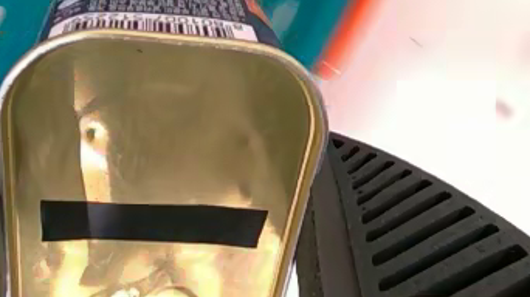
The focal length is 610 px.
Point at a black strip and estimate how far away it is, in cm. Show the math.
Location: (68, 220)
Edges: (42, 220), (261, 228)
Apparent size = √((261 − 42)² + (228 − 220)²) = 219 px
Physical size ≈ 4.1 cm
Depth = focal length × physical size / apparent size = 610 × 4.1 / 219 = 11.4 cm
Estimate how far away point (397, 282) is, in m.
0.084
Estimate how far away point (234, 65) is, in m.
0.103
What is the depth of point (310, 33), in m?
0.232
